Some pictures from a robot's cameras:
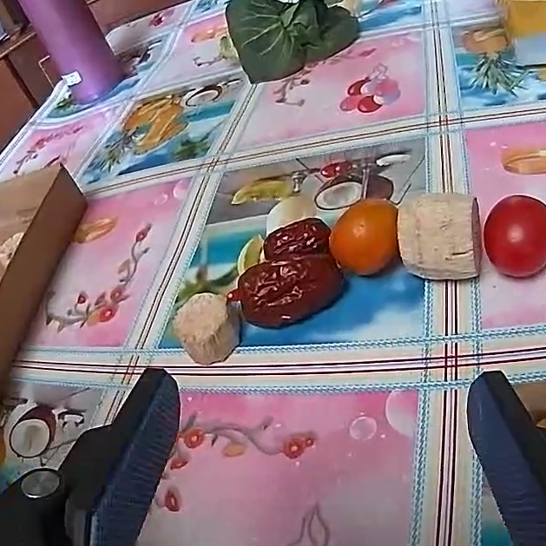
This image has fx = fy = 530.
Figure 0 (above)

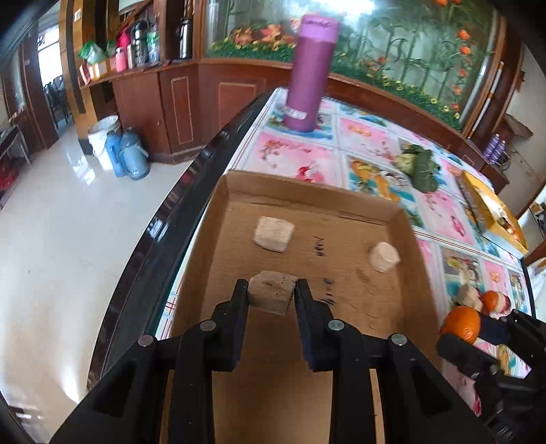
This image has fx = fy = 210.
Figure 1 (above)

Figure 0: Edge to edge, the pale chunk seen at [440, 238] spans 0.032 m.
